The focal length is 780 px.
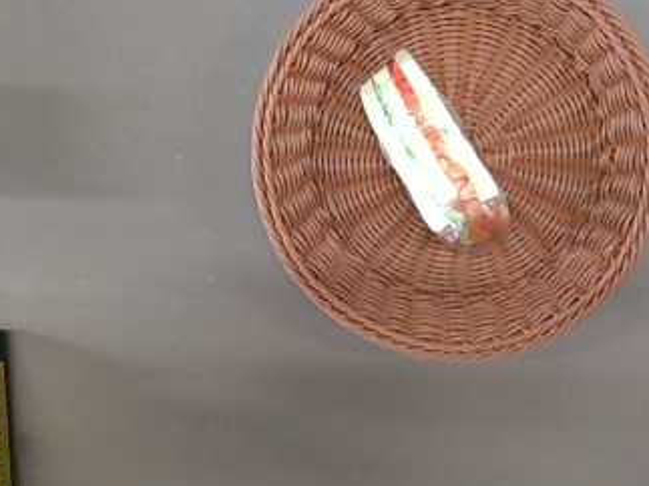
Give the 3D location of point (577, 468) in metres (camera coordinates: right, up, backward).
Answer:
(0.212, -0.190, -0.627)

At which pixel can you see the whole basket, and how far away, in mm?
(559, 145), 573 mm

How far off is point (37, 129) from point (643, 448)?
0.553 metres

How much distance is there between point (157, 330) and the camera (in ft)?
2.174

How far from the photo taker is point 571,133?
0.569m

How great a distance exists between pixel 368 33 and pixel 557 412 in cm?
33.7

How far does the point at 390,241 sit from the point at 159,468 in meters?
0.284

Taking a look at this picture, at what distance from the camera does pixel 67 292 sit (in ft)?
2.195

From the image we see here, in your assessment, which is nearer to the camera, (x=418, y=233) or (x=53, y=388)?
(x=418, y=233)

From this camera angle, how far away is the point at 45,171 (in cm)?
65.4

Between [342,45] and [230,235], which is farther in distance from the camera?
[230,235]

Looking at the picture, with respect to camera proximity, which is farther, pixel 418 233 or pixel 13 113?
pixel 13 113

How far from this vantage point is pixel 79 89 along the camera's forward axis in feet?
2.091

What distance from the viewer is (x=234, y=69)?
615mm

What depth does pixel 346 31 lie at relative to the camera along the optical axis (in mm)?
563

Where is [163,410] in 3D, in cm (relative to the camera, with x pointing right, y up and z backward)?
(-13.3, -14.1, -67.5)

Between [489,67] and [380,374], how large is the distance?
260mm

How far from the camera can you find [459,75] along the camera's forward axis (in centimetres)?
57.6
